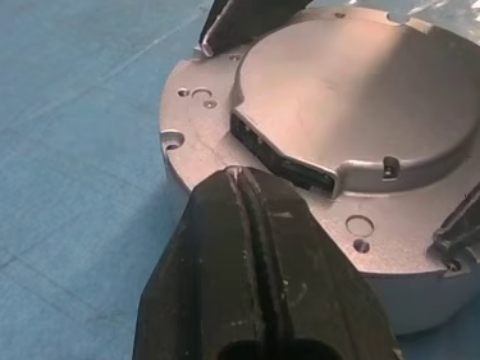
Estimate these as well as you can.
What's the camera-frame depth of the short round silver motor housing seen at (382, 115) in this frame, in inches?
Roughly 4.3 inches.
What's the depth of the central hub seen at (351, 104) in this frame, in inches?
Roughly 4.4 inches.
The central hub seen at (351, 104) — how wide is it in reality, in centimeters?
Roughly 5.2 centimeters.
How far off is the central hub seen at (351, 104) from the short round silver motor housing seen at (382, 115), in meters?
Roughly 0.007 meters.
